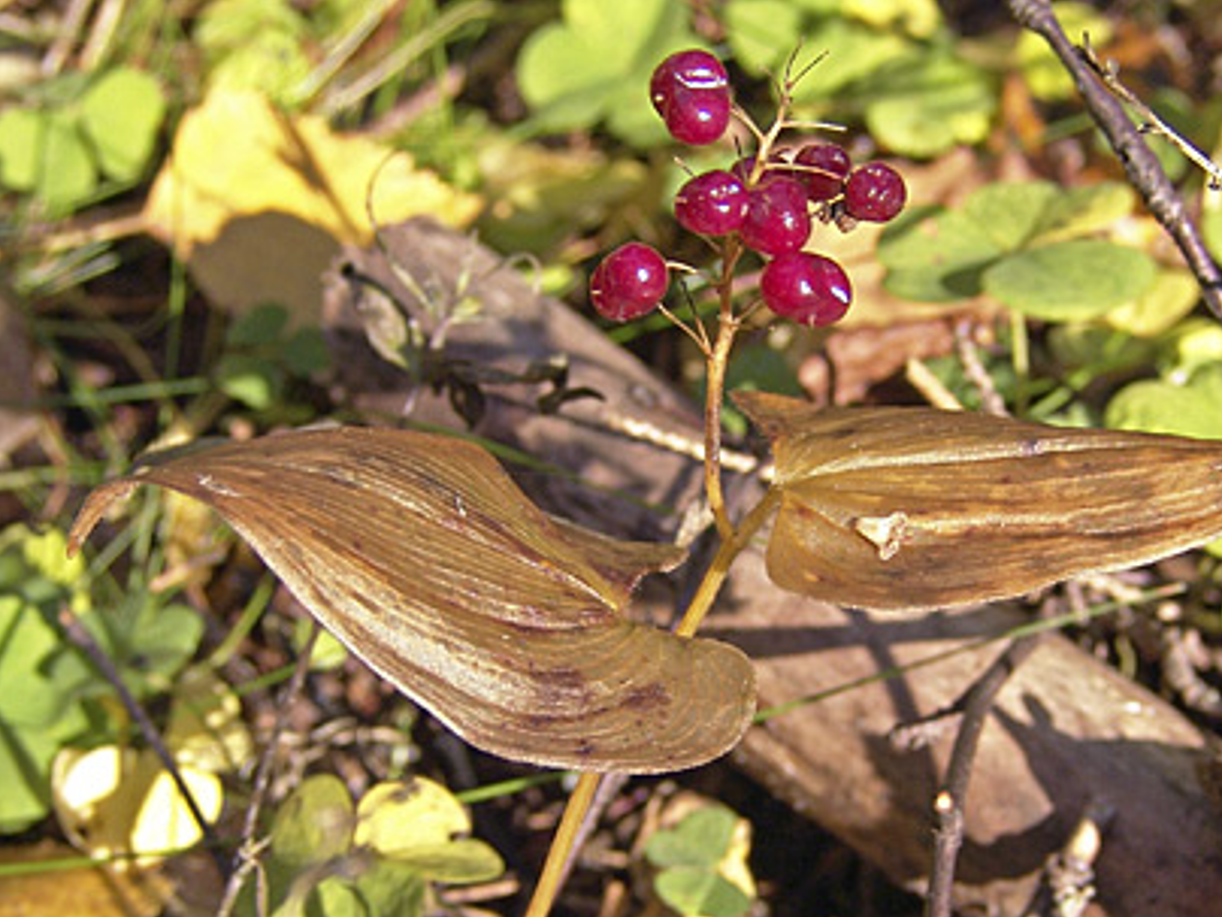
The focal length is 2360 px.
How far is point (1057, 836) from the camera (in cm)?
23.3
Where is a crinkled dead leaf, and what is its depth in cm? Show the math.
Location: (470, 597)
Edge pixels: (149, 458), (736, 736)
Size in the image = sqrt((736 - 149)**2 + (736 - 458)**2) = 650 px
Physical size ~ 5.1 cm
Depth = focal length * physical size / size in the image = 2360 * 5.1 / 650 = 18.5 cm
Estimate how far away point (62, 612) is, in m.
0.265
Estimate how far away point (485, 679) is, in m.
0.180
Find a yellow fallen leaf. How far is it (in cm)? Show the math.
Location: (282, 201)
Edge pixels: (146, 204), (479, 198)
Size in the image = sqrt((479 - 146)**2 + (204 - 198)**2) = 333 px
Physical size ~ 4.4 cm
Depth = focal length * physical size / size in the image = 2360 * 4.4 / 333 = 31.2 cm
